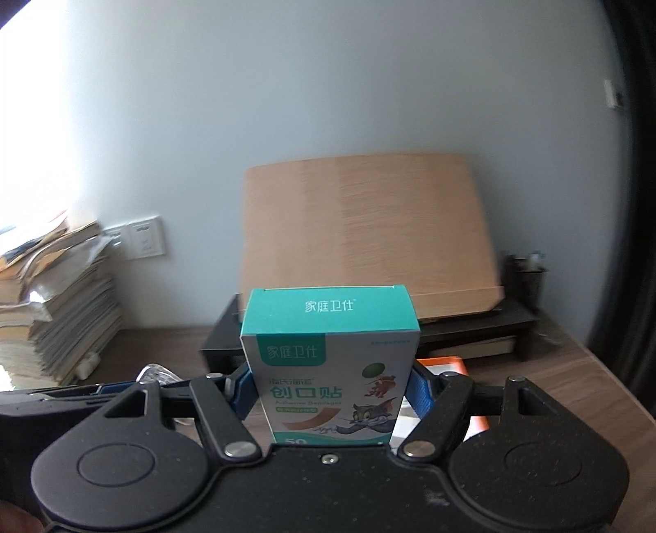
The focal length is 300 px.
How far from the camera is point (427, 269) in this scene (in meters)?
0.437

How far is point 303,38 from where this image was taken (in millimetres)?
423

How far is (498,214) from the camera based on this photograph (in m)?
0.548

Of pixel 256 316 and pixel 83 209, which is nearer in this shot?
pixel 256 316

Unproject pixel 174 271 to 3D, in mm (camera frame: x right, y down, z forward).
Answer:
(-330, -39, 597)

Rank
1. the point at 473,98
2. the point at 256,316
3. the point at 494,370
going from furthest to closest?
the point at 473,98 > the point at 494,370 > the point at 256,316

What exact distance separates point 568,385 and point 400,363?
1.365 feet

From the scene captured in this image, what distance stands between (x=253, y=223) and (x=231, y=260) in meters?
0.151

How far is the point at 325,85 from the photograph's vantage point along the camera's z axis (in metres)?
0.463

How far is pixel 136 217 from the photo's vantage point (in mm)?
553

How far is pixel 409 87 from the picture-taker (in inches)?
18.13

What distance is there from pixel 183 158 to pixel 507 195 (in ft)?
2.159

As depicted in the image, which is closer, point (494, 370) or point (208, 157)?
point (494, 370)

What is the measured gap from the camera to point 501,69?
0.428 meters

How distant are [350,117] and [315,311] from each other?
1.631ft

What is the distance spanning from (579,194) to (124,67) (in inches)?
42.70

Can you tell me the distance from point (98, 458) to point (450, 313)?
1.397 ft

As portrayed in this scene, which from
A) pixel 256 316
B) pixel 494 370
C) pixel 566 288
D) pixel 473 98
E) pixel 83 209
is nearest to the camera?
pixel 256 316

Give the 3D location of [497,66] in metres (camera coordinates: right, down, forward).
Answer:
(0.345, -0.455, 0.425)

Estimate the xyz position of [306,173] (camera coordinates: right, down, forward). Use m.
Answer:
(-0.036, -0.190, 0.478)

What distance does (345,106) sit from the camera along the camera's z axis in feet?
1.574

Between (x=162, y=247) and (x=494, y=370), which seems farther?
(x=162, y=247)

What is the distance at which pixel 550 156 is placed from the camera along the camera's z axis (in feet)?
1.621
